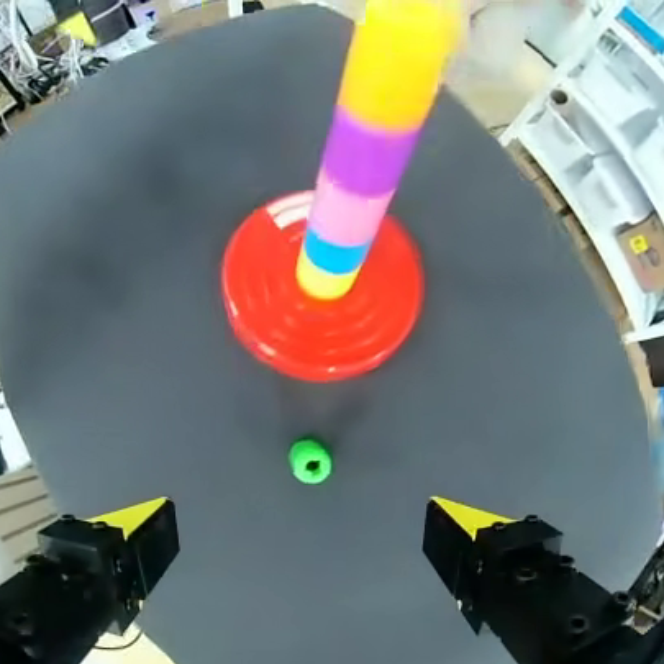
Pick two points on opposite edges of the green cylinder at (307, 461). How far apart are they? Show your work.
Physical span ≈ 2.9 cm
Opposite edges: (289, 461), (332, 461)
Span in the image = 332 − 289 = 43 px
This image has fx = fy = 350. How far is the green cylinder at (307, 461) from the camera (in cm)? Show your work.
Depth = focal length × physical span / span in the image = 350 × 2.9 / 43 = 23.6 cm
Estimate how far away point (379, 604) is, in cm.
27.5
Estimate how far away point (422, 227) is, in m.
0.31
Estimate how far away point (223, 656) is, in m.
0.26
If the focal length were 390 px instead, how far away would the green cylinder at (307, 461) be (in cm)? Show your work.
Depth = focal length × physical span / span in the image = 390 × 2.9 / 43 = 26.3 cm
